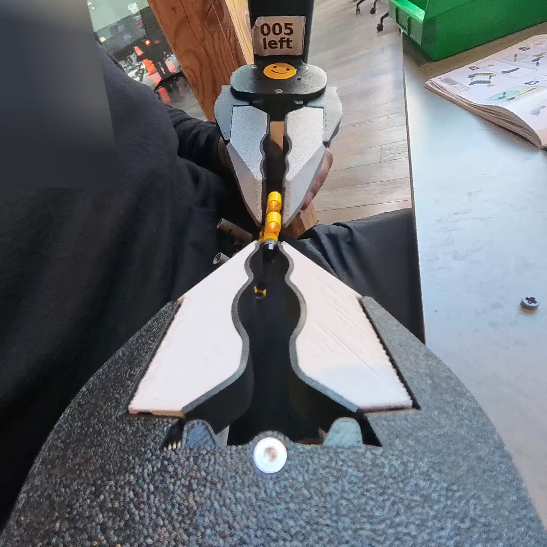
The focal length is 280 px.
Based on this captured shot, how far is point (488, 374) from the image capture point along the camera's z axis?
14.6 centimetres

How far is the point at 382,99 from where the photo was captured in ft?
6.10

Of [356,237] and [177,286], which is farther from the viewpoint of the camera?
[356,237]

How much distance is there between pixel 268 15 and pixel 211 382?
0.794ft

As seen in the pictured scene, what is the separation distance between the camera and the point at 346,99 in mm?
2064

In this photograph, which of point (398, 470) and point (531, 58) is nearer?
point (398, 470)

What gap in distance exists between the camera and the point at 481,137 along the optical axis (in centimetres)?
26.0

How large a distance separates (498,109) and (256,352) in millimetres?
298

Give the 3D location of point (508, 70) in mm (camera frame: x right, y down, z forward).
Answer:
(248, -214, 302)

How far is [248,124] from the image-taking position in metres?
0.19

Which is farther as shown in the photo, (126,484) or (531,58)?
(531,58)

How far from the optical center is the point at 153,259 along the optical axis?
0.591 ft

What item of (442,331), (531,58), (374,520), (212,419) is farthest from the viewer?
(531,58)

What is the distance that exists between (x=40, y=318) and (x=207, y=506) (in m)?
0.14

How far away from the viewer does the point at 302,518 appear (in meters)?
0.04

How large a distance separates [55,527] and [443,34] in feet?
1.72

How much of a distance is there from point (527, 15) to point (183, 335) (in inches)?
21.00

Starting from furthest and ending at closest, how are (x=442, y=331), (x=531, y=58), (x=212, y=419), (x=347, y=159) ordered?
(x=347, y=159) > (x=531, y=58) > (x=442, y=331) > (x=212, y=419)

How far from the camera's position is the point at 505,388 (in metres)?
0.14

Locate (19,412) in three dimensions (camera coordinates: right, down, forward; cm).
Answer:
(-11.7, 6.4, 13.0)

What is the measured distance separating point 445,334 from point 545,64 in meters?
0.32

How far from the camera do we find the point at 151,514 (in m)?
0.04

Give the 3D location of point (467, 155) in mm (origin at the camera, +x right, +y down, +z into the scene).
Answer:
(171, -103, 252)
